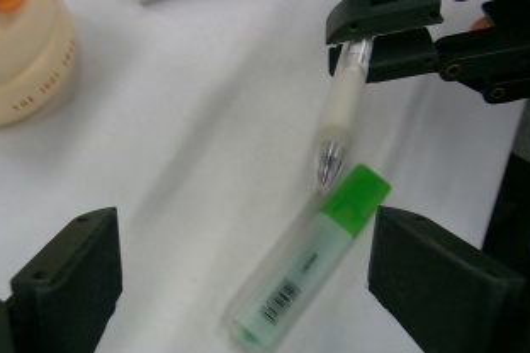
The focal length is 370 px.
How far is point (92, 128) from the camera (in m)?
0.220
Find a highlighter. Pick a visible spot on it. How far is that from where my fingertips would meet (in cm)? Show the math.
Where the fingertips would meet: at (248, 228), depth ≈ 11.4 cm
Highlighter: at (270, 311), depth ≈ 18.5 cm
Ahead = object depth − fingertip depth = 18.5 − 11.4 = 7.1 cm
Right of the fingertips ≈ 1.7 cm
Down from the fingertips ≈ 4.7 cm
Total distance = √(ahead² + right² + down²) = √(7.1² + 1.7² + 4.7²) = 8.7 cm
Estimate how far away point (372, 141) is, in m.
0.234
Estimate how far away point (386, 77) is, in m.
0.160
